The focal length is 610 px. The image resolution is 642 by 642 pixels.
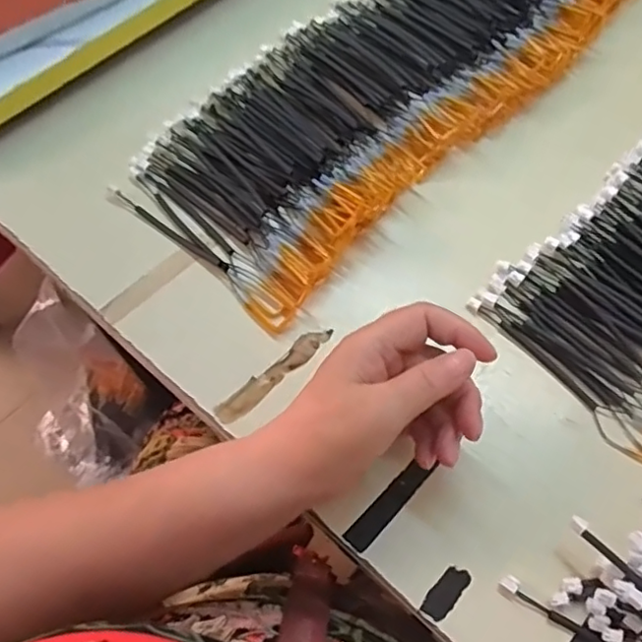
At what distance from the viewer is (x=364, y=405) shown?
290 millimetres

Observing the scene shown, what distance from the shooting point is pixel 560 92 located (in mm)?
494

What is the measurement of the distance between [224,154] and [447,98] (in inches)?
6.62

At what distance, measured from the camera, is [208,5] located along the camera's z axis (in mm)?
555

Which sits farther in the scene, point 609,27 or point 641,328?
point 609,27

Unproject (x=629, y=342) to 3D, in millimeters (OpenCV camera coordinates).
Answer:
(199, 14, 375)

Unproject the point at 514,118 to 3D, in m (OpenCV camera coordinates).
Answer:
(0.152, -0.155, 0.480)

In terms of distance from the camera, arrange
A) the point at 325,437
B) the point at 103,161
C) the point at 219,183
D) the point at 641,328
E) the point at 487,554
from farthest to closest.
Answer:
1. the point at 103,161
2. the point at 219,183
3. the point at 641,328
4. the point at 487,554
5. the point at 325,437

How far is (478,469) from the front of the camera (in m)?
0.349

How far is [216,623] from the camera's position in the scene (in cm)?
30.3

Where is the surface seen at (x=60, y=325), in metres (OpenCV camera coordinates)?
(-0.352, 0.012, 0.897)

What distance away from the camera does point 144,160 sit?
45.9cm

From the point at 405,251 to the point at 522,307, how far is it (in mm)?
104

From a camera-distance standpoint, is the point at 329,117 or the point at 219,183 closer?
the point at 219,183

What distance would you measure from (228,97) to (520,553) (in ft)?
1.245

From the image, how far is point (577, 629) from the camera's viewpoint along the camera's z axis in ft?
0.982

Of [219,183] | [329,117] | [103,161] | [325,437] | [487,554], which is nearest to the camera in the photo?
[325,437]

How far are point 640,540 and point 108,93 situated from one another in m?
0.498

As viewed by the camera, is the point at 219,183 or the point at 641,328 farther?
the point at 219,183

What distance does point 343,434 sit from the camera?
0.289m

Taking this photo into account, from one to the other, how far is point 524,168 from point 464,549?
31.6 cm

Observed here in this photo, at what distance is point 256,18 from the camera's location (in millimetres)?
600

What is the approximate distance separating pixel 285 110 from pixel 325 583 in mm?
337
